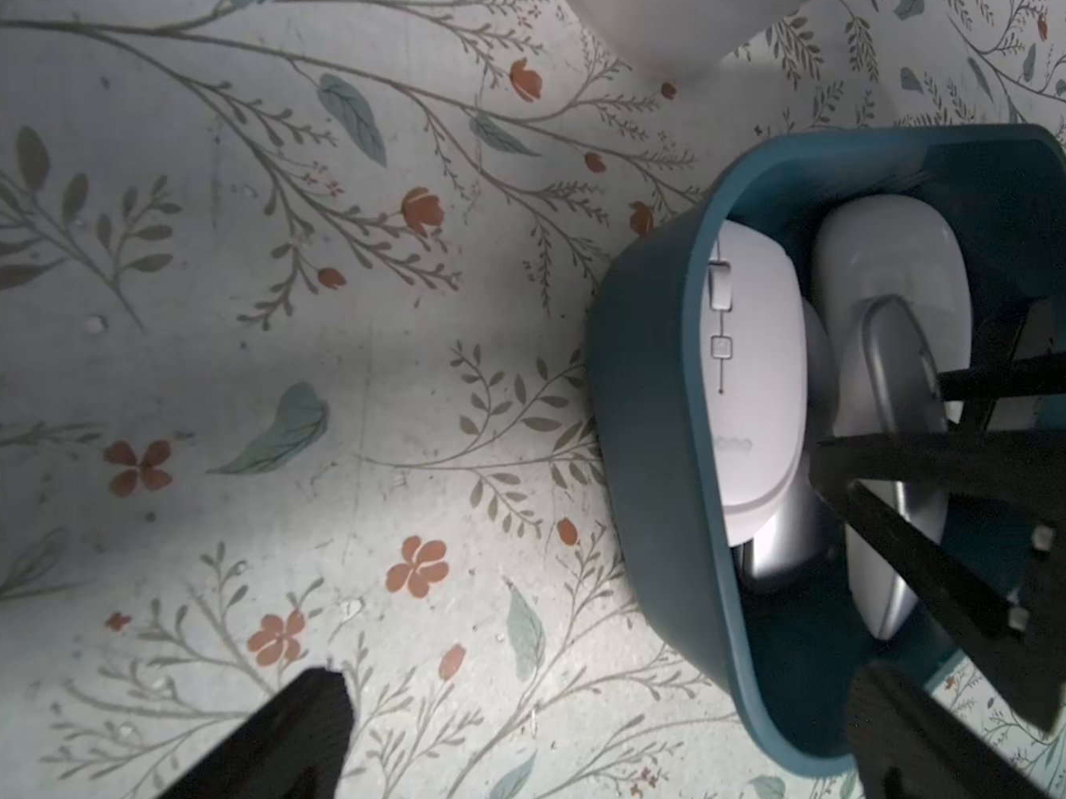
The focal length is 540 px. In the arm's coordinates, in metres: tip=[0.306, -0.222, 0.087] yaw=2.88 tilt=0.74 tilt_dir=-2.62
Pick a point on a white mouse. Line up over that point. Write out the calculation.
White mouse: at (754, 312)
Where the gripper would land: (457, 580)
Gap right in the image: about 0.075 m
Gap up in the image: about 0.073 m
Image right, in the arm's axes = (cos(yaw), sin(yaw)) = (cos(2.88), sin(2.88)) = (-0.966, 0.259)
Image up, in the arm's axes = (-sin(yaw), cos(yaw)) = (-0.259, -0.966)
Move = gap right * image right + gap up * image up = 0.075 * (-0.966, 0.259) + 0.073 * (-0.259, -0.966) = (-0.091, -0.051) m
Goal = tip + move = (0.306, -0.222) + (-0.091, -0.051) = (0.215, -0.273) m
Distance to move = sqrt((-0.091)^2 + (-0.051)^2) = 0.104 m
Lined up before the move (within 0.02 m)? 0.104 >= 0.02, so no
